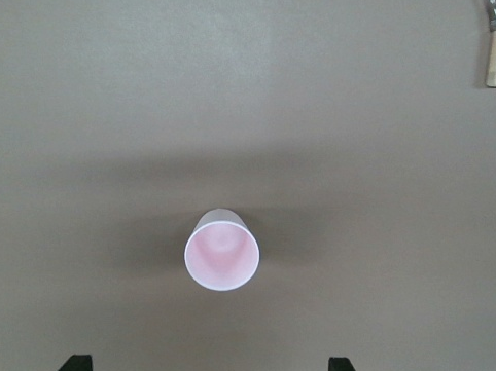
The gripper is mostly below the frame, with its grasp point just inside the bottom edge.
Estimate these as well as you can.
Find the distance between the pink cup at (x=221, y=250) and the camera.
487 mm

